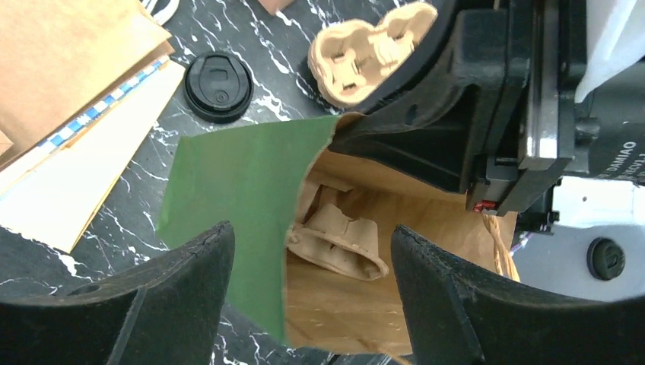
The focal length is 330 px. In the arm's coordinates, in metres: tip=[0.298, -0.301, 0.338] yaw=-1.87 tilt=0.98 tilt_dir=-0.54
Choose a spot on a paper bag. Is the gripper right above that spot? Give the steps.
Paper bag: pixel (79, 45)
Spot straight below the gripper: (238, 212)
Gap right in the picture: about -0.179 m
Gap up in the picture: about 0.183 m
Picture right, in the arm's axes = (cos(yaw), sin(yaw)) = (cos(-1.87), sin(-1.87)) = (-0.295, -0.956)
Picture up, in the arm's axes = (-sin(yaw), cos(yaw)) = (0.956, -0.295)
Move = gap right * picture right + gap up * picture up = -0.179 * (-0.295, -0.956) + 0.183 * (0.956, -0.295) = (0.228, 0.117) m
Goal = tip + move = (0.298, -0.301) + (0.228, 0.117) = (0.526, -0.184) m
Length of the move = sqrt(0.228^2 + 0.117^2) = 0.256 m
Lined up (within 0.02 m)? 0.256 >= 0.02, so no
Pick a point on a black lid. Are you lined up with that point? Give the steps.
Black lid: pixel (218, 81)
Spot straight below the gripper: (238, 212)
Gap right in the picture: about -0.030 m
Gap up in the picture: about 0.163 m
Picture right, in the arm's axes = (cos(yaw), sin(yaw)) = (cos(-1.87), sin(-1.87)) = (-0.295, -0.956)
Picture up, in the arm's axes = (-sin(yaw), cos(yaw)) = (0.956, -0.295)
Move = gap right * picture right + gap up * picture up = -0.030 * (-0.295, -0.956) + 0.163 * (0.956, -0.295) = (0.165, -0.019) m
Goal = tip + move = (0.298, -0.301) + (0.165, -0.019) = (0.463, -0.320) m
Length of the move = sqrt(0.165^2 + (-0.019)^2) = 0.166 m
Lined up (within 0.02 m)? 0.166 >= 0.02, so no
